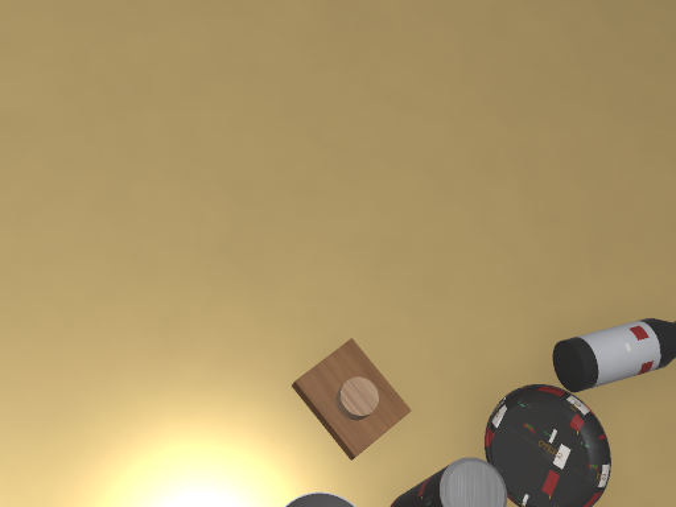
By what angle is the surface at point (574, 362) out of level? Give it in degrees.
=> 89°
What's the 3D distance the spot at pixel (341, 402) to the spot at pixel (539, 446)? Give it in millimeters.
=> 194 mm
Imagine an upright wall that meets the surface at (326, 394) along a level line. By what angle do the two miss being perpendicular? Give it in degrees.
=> 0°
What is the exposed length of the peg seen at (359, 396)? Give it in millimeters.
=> 15 mm
